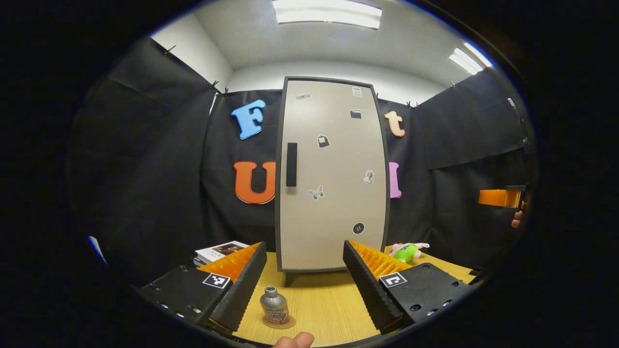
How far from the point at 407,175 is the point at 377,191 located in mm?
736

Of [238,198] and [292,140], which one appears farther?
[238,198]

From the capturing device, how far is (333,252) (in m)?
0.442

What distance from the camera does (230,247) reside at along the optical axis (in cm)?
58.4

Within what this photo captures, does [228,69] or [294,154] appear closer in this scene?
[294,154]

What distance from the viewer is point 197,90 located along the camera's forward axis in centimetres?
71.8

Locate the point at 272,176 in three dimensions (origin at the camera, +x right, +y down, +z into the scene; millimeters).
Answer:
(-210, 8, 921)

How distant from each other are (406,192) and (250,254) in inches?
45.52

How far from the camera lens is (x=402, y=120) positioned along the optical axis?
1.060 metres

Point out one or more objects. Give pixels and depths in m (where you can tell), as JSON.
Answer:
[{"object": "round coaster", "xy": [287, 322]}, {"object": "dark handle", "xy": [291, 164], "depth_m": 0.459}, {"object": "tall beige cabinet", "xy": [331, 179], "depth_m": 0.469}, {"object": "wooden table", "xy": [324, 304]}, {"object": "small silver bottle", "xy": [273, 305]}]

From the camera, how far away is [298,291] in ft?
1.398

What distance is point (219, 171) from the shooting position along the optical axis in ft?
2.954

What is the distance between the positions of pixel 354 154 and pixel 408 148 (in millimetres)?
860

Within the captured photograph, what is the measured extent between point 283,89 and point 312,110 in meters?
0.162

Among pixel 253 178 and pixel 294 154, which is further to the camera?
pixel 253 178

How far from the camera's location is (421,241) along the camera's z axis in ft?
2.900

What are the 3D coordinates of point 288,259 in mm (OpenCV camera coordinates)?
(-63, 315, 435)

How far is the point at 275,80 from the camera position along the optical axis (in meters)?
1.509
